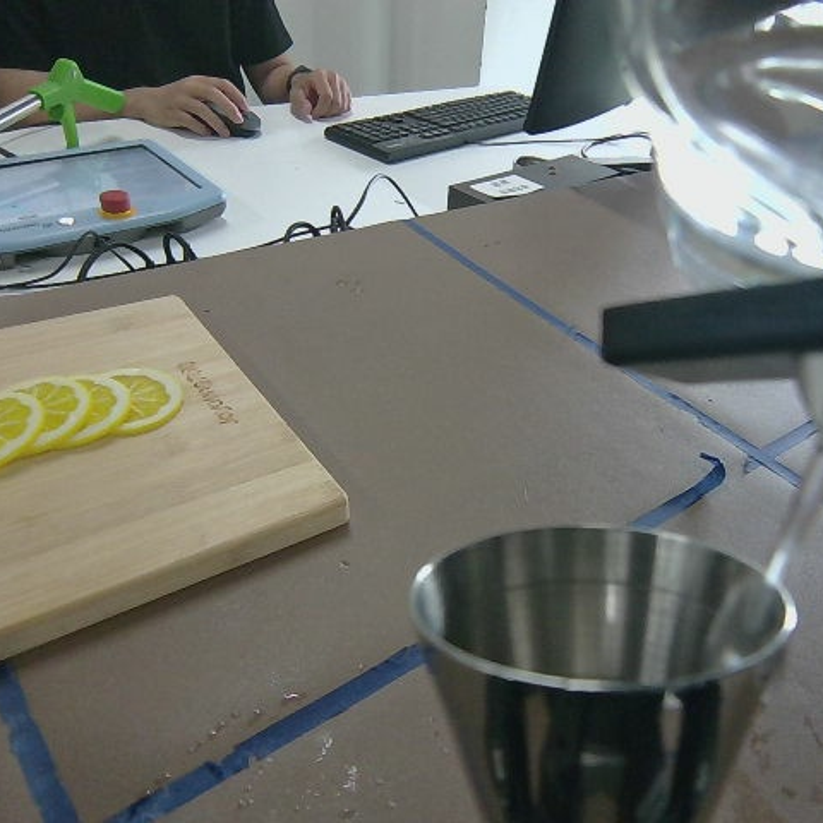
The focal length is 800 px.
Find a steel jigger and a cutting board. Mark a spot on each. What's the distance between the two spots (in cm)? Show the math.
Steel jigger: at (600, 688), depth: about 14.6 cm
Cutting board: at (122, 515), depth: about 36.8 cm
Offset in the image plane: about 19.7 cm
Depth offset = 36.8 - 14.6 = 22.2 cm
Distance = sqrt(offset in the image plane^2 + depth offset^2) = sqrt(19.7^2 + 22.2^2) = 29.7 cm
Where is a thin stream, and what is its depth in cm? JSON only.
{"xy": [816, 472], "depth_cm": 47.0}
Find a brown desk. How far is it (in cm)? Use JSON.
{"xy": [463, 393], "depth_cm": 51.1}
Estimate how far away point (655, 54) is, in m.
0.15
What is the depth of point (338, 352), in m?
0.53
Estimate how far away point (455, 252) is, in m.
0.68
